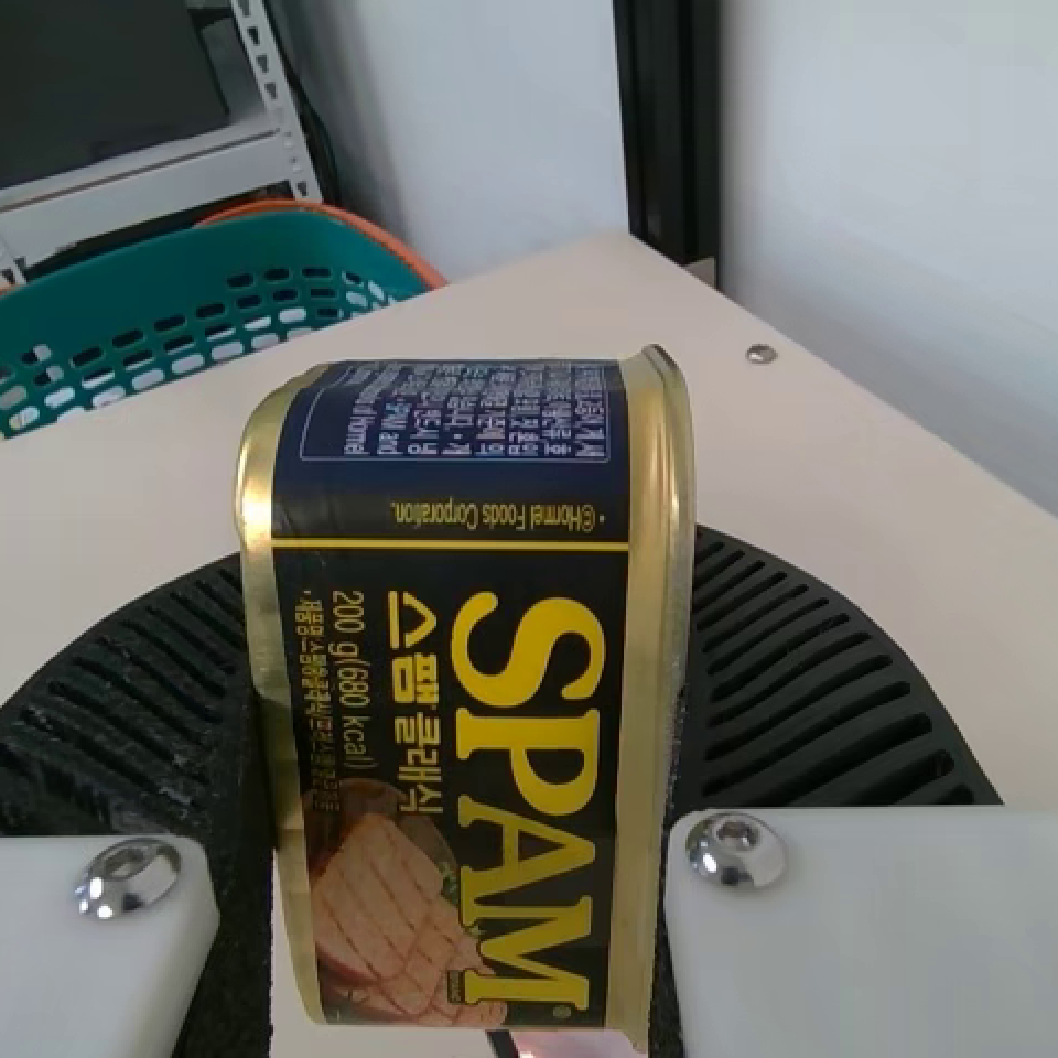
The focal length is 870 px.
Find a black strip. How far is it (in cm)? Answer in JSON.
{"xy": [668, 38], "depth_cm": 41.5}
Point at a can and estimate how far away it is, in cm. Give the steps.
Location: (466, 530)
Opposite edges: (264, 706), (676, 695)
Size in pixels = √((676 - 264)² + (706 - 695)²) = 412 px
Actual size ≈ 4.3 cm
Distance from the camera = focal length · actual size / size in pixels = 870 · 4.3 / 412 = 9.1 cm
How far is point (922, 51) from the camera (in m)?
0.33
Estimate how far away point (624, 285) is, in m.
0.46
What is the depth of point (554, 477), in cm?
8.5
